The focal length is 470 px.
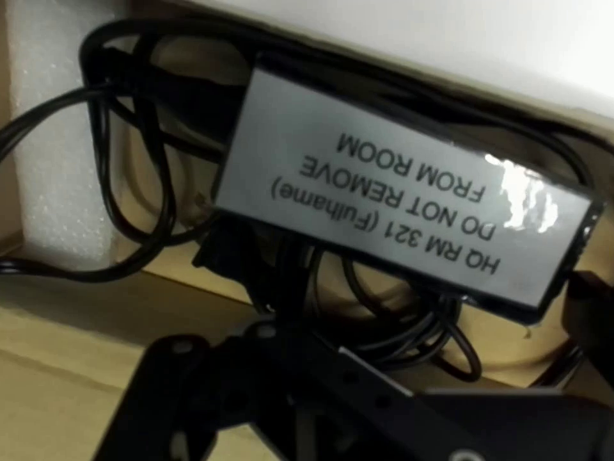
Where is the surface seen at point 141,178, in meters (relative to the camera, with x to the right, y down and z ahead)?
(-0.066, -0.021, 0.194)

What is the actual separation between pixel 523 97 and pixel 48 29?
0.545 ft

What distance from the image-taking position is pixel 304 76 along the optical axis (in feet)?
0.407

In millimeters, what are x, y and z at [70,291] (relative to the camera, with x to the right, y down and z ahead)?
(-93, 24, 195)

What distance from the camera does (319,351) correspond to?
3.99 inches

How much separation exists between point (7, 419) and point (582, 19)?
0.786 feet

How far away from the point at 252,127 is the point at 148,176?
0.081 meters

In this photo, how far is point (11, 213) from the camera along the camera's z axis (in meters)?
0.201

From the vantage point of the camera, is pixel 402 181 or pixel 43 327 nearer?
pixel 402 181

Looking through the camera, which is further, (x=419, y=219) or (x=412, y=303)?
(x=412, y=303)

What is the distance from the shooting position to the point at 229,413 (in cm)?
11.6

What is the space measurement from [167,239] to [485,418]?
13.8 centimetres

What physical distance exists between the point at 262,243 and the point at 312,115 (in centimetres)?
7.5

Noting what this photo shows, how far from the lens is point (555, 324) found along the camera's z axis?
184 mm

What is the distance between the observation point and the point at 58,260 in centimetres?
21.1

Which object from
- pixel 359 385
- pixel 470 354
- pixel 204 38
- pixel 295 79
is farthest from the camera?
pixel 470 354

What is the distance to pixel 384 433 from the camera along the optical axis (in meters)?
0.075

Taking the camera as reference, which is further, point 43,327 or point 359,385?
point 43,327

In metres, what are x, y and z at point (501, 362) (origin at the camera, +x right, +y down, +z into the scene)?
(0.084, 0.057, 0.196)

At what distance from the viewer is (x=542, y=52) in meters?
0.147

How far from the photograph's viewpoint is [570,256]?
133 millimetres

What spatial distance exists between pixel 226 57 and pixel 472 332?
0.476 ft

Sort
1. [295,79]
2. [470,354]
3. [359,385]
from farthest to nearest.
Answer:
[470,354], [295,79], [359,385]
